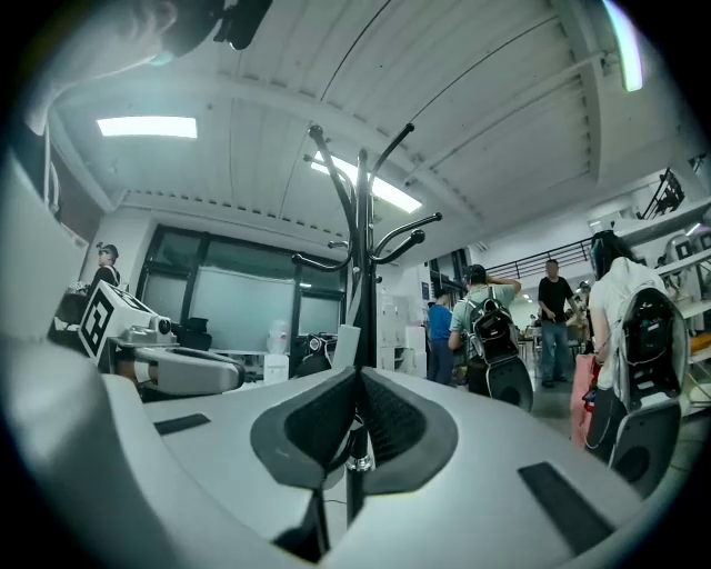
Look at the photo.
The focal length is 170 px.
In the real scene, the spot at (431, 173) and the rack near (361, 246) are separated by 1.854 metres, point to point.
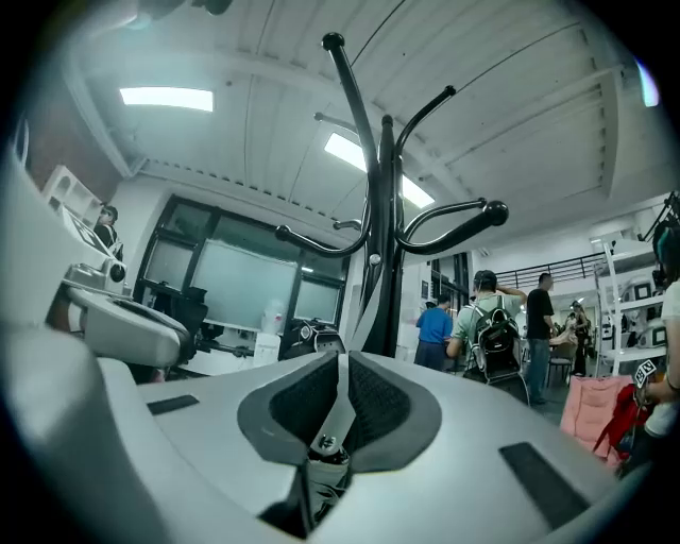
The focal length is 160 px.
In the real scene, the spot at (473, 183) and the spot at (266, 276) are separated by 3.216 metres, point to point.
